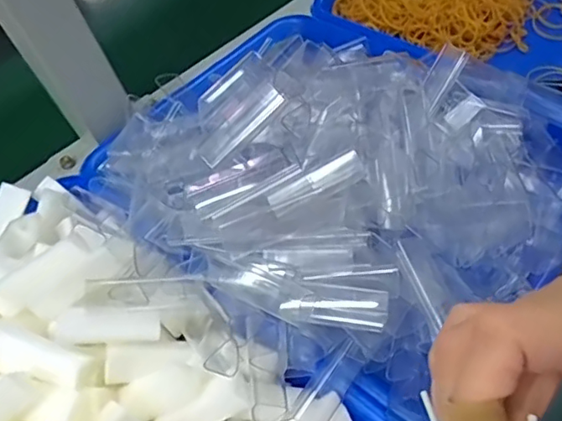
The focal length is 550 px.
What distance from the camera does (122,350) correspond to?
0.29 metres

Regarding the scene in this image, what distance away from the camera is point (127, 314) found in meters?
0.29

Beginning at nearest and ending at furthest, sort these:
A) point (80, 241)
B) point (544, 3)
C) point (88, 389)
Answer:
point (88, 389) → point (80, 241) → point (544, 3)

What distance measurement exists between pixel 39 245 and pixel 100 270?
74 millimetres

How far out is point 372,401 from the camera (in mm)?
280

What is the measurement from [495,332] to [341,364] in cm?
14.9

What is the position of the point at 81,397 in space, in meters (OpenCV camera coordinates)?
(-0.091, 0.088, 0.277)

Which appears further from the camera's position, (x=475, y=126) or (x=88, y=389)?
(x=475, y=126)

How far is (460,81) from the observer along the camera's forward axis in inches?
14.30

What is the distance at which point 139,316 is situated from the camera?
29.3 cm

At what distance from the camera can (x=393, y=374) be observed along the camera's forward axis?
0.909 feet

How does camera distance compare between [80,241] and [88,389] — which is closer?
[88,389]

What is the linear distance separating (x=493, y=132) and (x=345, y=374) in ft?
0.60

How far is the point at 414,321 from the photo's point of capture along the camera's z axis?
0.28 m

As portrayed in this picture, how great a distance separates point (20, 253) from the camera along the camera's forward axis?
37.0cm

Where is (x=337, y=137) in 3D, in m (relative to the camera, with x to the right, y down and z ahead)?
(0.036, -0.045, 0.332)

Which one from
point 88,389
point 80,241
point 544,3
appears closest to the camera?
point 88,389

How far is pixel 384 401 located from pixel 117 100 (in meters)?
0.31

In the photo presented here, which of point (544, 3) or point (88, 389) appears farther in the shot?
point (544, 3)

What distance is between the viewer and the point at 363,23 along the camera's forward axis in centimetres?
48.3

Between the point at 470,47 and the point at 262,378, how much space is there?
331 mm

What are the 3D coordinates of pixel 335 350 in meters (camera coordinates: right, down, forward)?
(0.031, 0.076, 0.293)
